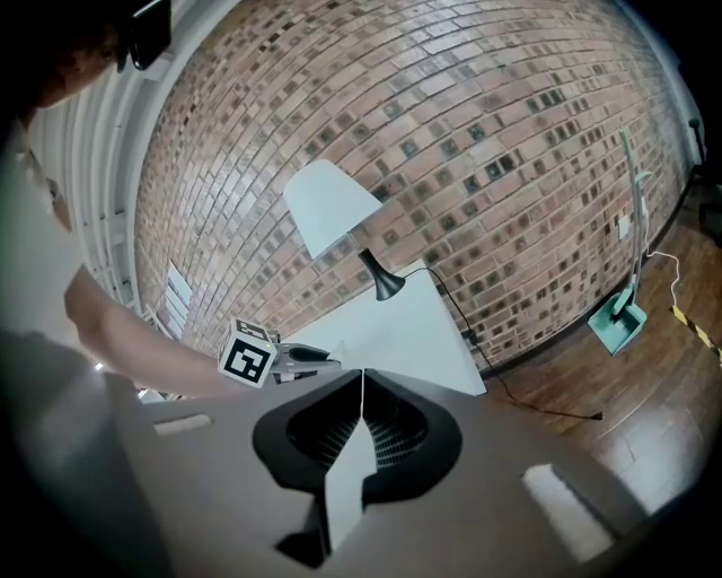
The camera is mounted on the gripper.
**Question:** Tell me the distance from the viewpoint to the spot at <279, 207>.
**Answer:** 52.2 cm from the camera.

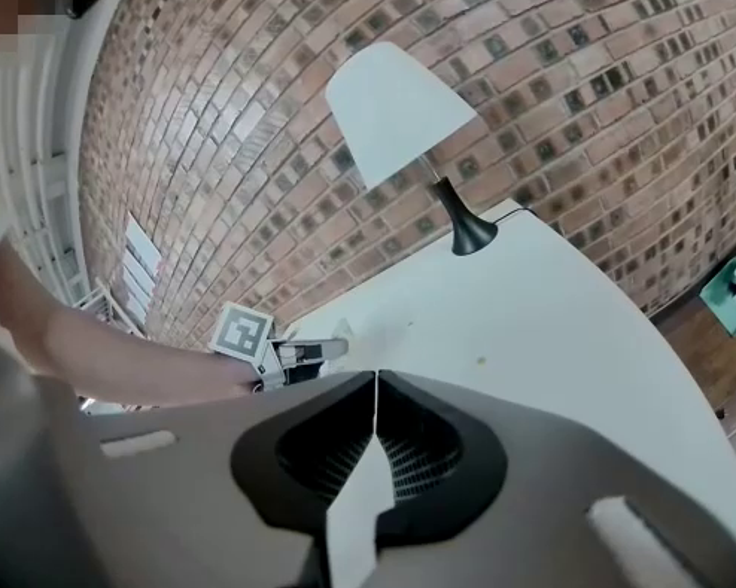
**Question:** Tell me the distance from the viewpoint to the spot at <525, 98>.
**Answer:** 28.6 cm from the camera.

